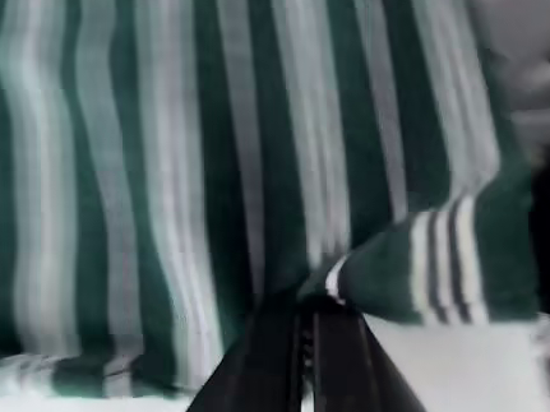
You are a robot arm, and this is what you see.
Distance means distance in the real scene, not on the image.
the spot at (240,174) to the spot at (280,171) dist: 0.4 in
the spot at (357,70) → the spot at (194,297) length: 2.8 in
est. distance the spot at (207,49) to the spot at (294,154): 1.4 in
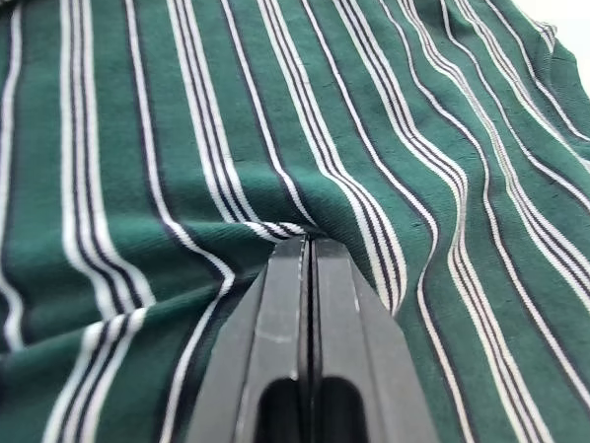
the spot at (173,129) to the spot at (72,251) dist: 2.1 in
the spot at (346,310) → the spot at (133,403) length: 2.5 in
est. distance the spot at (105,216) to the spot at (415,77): 6.1 in
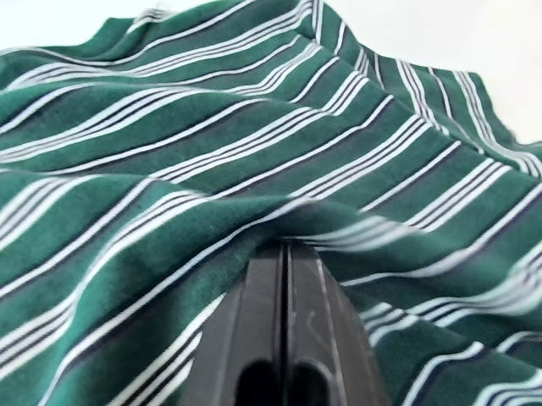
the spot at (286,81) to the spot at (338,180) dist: 2.7 in
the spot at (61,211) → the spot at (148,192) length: 1.1 in
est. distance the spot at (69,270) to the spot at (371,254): 3.9 in
